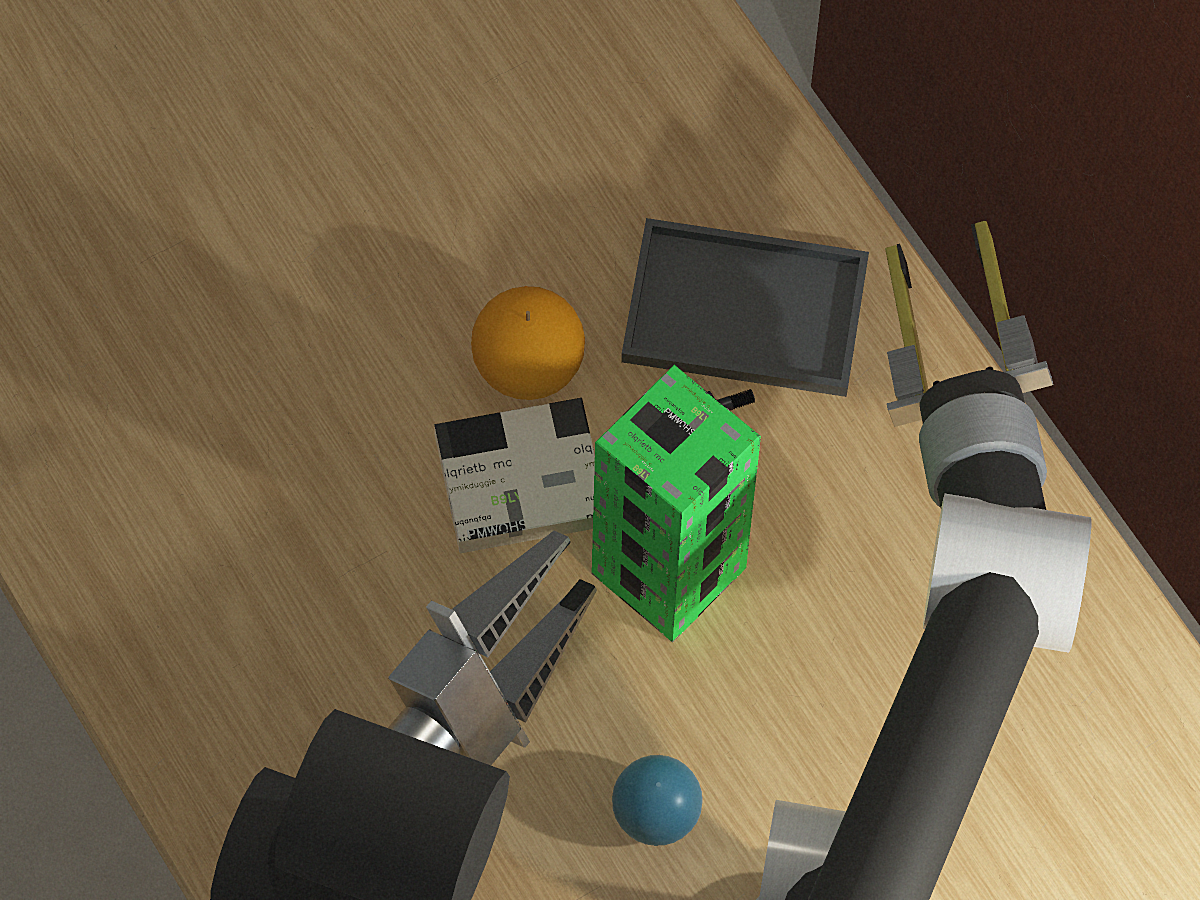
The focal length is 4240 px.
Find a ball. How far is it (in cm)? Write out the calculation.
Pixel: (657, 800)
Edges: (625, 768), (688, 831)
Span in pixels = sqrt((688 - 625)^2 + (831 - 768)^2) = 89 px
True span: about 5.5 cm
Depth = focal length * true span / span in pixels = 4240 * 5.5 / 89 = 262.0 cm
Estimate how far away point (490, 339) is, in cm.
275.3
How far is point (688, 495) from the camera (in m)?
2.550
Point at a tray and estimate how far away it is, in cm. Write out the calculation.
Pixel: (745, 307)
Edges: (633, 289), (857, 324)
Span in pixels = sqrt((857 - 633)^2 + (324 - 289)^2) = 227 px
True span: about 15.1 cm
Depth = focal length * true span / span in pixels = 4240 * 15.1 / 227 = 282.0 cm
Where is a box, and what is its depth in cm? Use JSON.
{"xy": [673, 502], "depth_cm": 254.8}
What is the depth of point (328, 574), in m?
2.747
